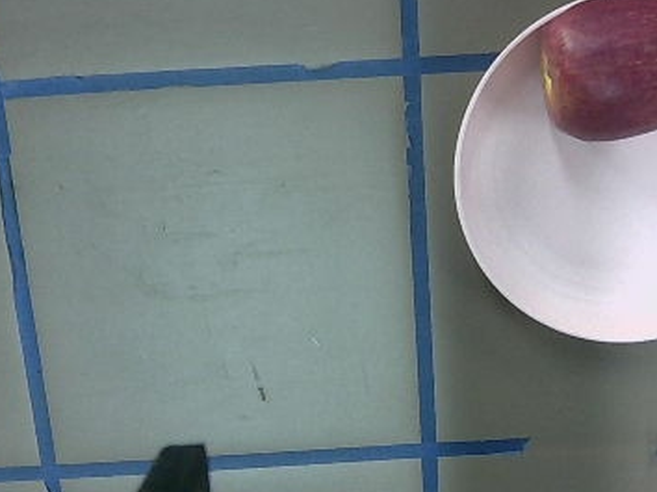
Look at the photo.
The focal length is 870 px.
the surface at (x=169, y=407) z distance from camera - 0.543 m
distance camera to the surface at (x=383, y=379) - 0.530 m
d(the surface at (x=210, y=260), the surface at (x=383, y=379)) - 0.126 m
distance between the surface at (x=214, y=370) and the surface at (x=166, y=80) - 0.174 m
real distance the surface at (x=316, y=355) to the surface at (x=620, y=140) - 0.220 m
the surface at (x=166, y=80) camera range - 0.499 m
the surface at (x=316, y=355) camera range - 0.529 m
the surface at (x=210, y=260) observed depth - 0.521 m
